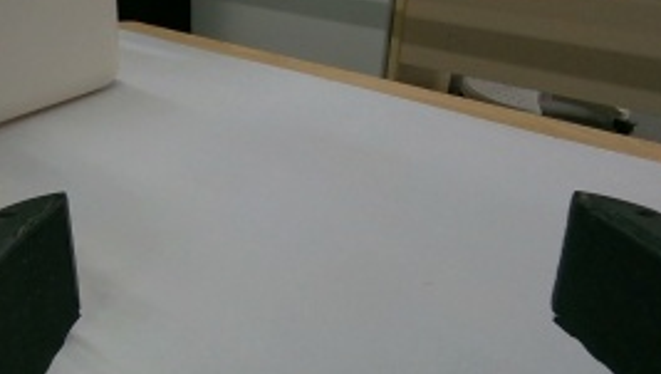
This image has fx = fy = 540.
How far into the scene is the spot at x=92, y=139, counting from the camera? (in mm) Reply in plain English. 368mm from the camera.
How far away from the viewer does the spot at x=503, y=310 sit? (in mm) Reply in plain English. Roughly 250mm from the viewpoint.
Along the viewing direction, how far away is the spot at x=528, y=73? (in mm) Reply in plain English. I'd estimate 1437mm.
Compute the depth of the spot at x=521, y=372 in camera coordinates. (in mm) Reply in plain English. The camera is 220mm from the spot at x=521, y=372.
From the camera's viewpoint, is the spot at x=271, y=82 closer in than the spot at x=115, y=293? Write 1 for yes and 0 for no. 0
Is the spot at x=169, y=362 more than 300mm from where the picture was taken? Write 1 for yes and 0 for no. 0
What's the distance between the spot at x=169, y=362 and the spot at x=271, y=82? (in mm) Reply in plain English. roughly 333mm
